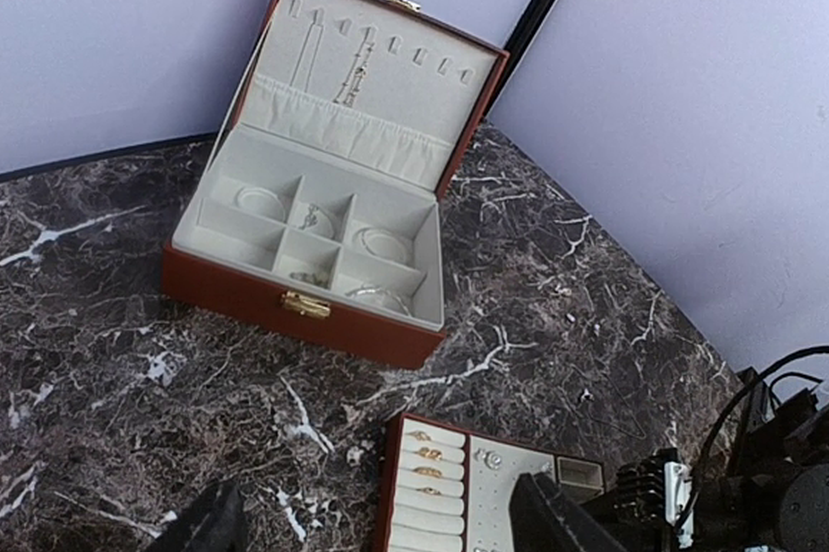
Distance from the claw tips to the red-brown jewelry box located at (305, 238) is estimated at 35.6 centimetres.
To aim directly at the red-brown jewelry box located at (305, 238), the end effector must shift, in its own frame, down.
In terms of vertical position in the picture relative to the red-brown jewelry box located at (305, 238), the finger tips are further down.
